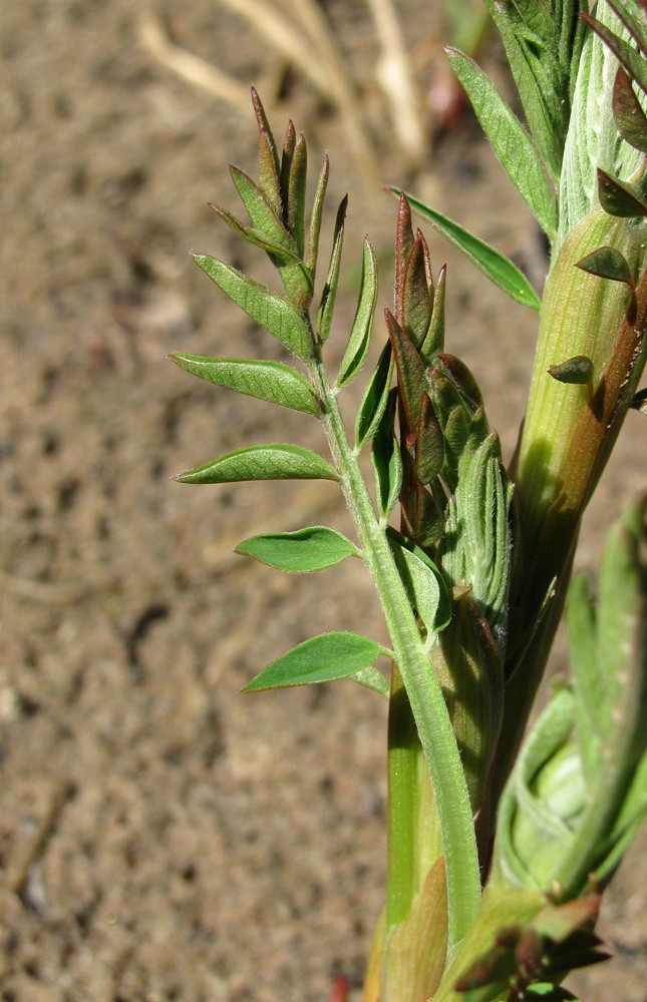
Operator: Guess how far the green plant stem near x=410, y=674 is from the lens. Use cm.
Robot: around 12.4 cm
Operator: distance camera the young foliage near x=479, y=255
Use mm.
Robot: around 140 mm
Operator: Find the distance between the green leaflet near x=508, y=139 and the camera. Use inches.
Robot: around 5.3 in
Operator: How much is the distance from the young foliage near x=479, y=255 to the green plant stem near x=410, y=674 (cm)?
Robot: around 3.9 cm
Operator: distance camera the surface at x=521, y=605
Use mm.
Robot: around 139 mm
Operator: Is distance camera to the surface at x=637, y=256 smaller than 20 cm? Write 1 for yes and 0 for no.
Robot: 1
